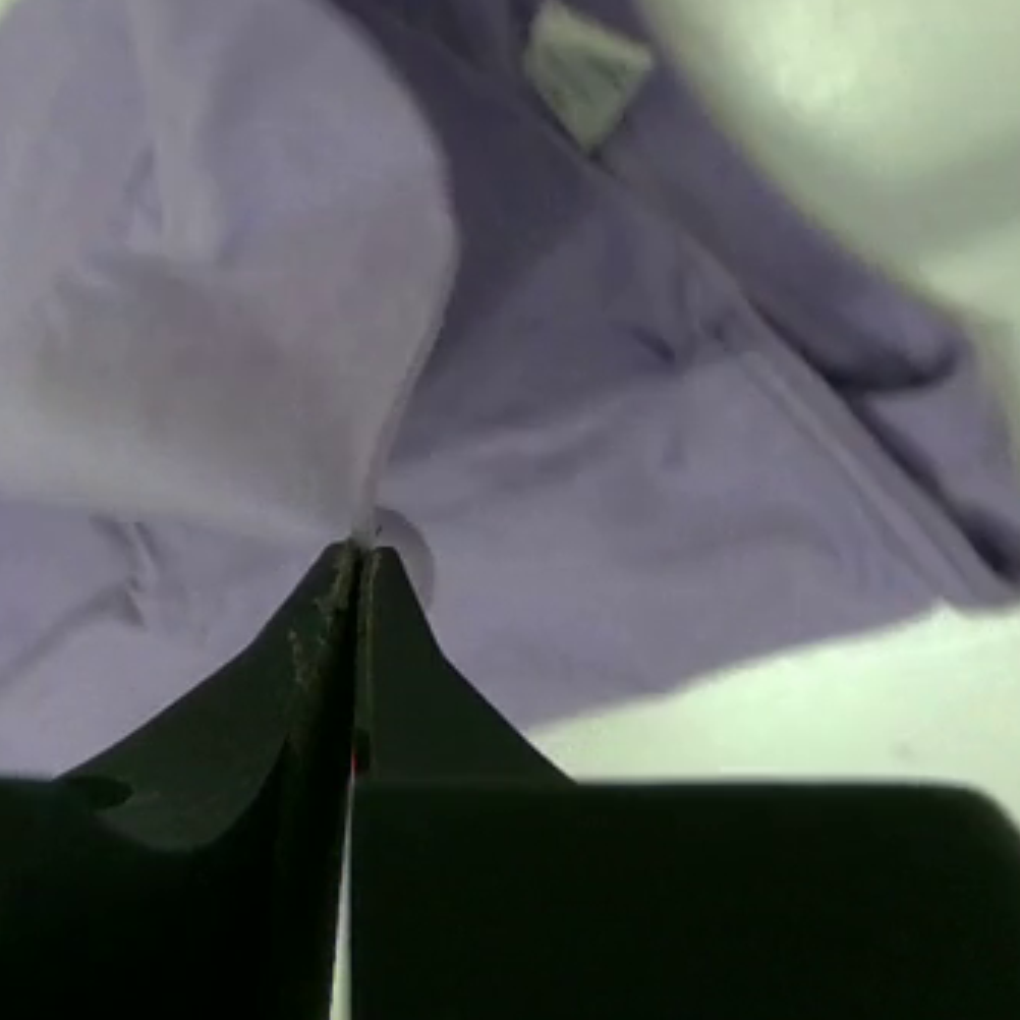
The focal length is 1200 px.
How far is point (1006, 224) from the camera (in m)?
0.225
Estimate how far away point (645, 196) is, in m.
0.257
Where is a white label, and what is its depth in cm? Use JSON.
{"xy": [587, 71], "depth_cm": 25.4}
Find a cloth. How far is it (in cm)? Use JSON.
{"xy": [233, 303], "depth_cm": 31.5}
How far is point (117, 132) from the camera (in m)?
0.324
